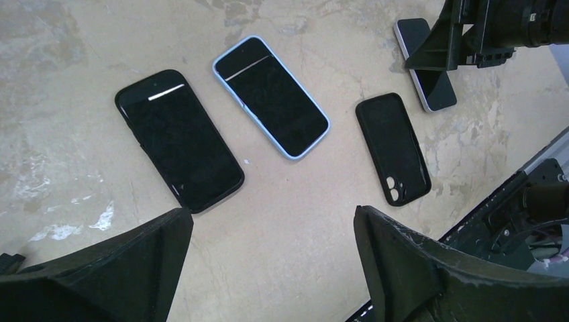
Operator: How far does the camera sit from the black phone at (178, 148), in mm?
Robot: 306 mm.
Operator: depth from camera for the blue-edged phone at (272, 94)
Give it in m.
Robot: 0.346 m.
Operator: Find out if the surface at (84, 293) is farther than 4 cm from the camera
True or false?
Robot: True.
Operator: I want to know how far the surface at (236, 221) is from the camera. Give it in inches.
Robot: 12.8 in.
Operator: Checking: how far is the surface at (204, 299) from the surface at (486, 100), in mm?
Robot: 519 mm.
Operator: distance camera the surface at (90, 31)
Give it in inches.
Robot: 11.9 in.
